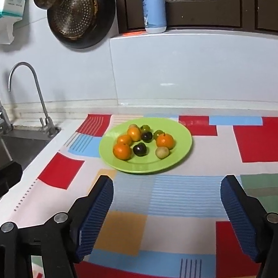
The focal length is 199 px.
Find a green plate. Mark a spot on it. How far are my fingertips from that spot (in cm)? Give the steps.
Where the fingertips would meet: at (168, 178), depth ≈ 12.9 cm
Green plate: at (180, 151), depth ≈ 42.4 cm
Ahead = object depth - fingertip depth = 42.4 - 12.9 = 29.5 cm
Right of the fingertips ≈ 2.8 cm
Down from the fingertips ≈ 2.2 cm
Straight-line distance = √(ahead² + right² + down²) = √(29.5² + 2.8² + 2.2²) = 29.7 cm
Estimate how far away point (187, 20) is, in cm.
50.6
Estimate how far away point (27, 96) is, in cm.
62.9
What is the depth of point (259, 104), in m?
0.527
